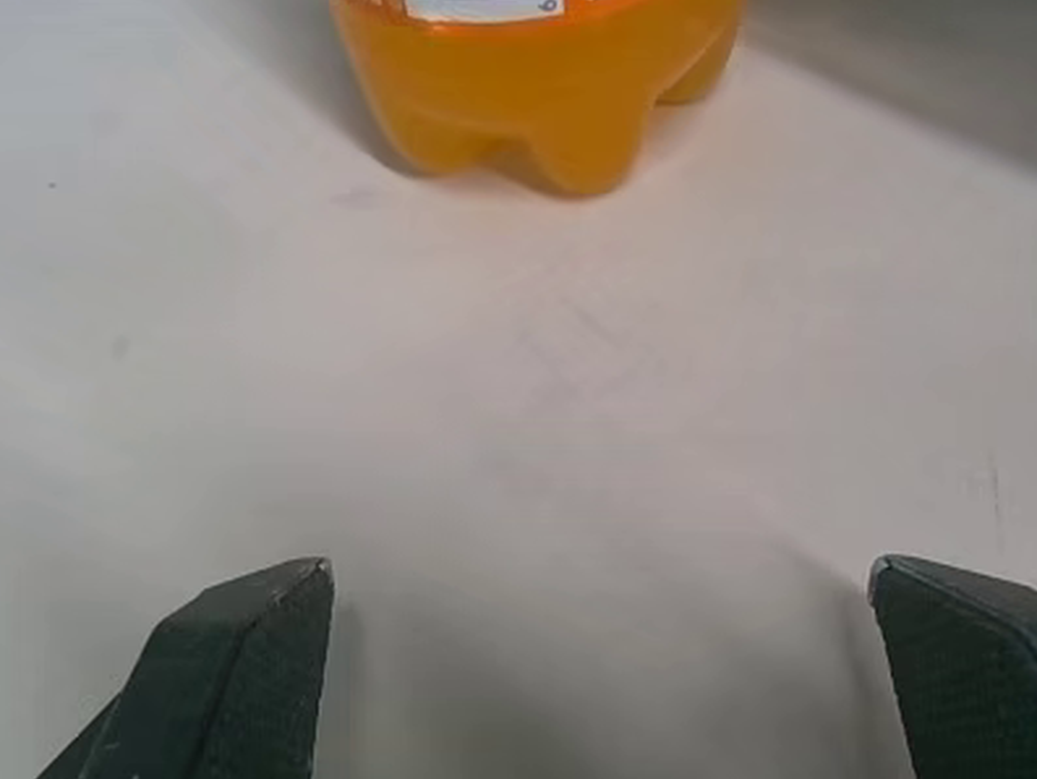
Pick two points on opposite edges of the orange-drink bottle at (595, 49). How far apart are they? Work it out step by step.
True size ~ 5.4 cm
Opposite edges: (346, 49), (730, 49)
Size in the image = 730 - 346 = 384 px
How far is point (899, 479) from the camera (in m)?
0.114
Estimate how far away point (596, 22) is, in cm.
12.7
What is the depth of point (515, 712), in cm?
10.5
